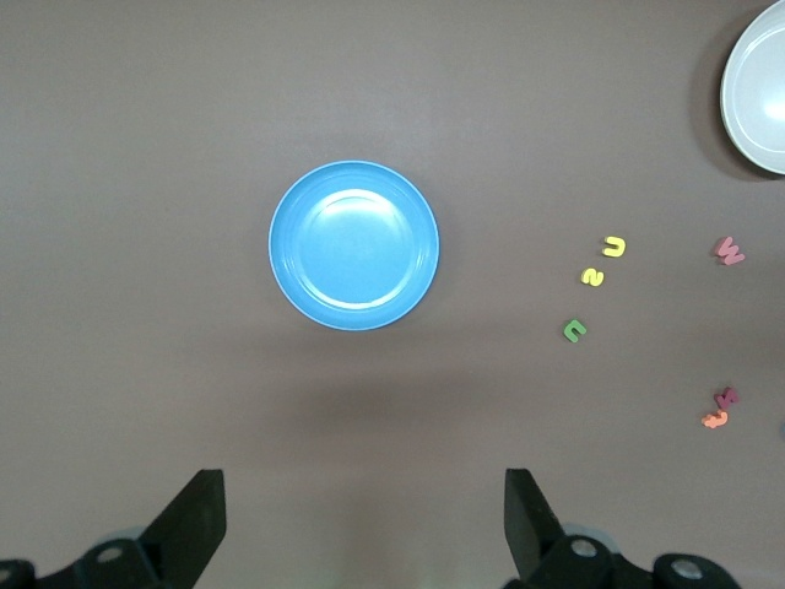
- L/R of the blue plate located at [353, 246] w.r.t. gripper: Left.
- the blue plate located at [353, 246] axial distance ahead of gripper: 0.41m.
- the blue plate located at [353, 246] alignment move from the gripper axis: 0.04m left / 0.09m up.
